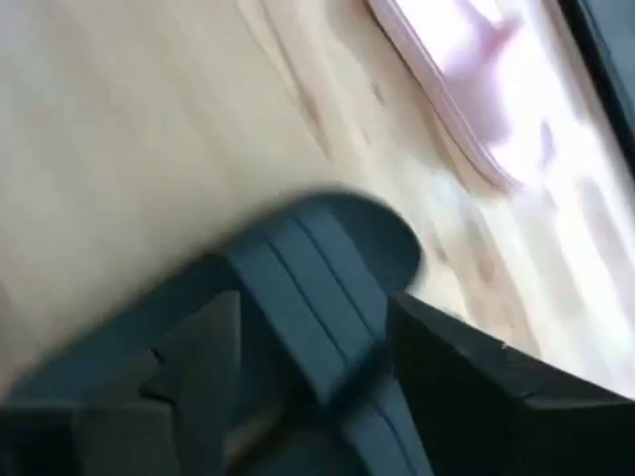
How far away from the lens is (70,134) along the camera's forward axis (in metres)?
0.262

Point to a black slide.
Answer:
[319,283]

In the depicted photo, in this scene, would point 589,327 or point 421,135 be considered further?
point 589,327

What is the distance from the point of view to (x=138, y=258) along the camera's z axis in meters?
0.266

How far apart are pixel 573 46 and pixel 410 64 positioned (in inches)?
9.34

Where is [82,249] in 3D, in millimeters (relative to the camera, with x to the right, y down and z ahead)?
(-144, 7, 253)

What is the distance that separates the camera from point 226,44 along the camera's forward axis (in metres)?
0.319

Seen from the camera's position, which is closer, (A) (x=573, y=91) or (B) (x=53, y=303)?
(B) (x=53, y=303)

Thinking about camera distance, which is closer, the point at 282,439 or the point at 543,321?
the point at 282,439

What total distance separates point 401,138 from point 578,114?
9.21 inches

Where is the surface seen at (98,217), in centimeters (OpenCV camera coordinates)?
(-13.8, -1.3, 26.0)

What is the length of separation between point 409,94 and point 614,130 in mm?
266

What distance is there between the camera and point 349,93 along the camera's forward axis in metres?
0.358

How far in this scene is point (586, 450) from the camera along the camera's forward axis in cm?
4.9

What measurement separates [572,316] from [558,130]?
0.616 ft

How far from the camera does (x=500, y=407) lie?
0.063 metres

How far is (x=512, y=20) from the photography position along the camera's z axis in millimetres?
460

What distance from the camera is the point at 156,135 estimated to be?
0.936ft
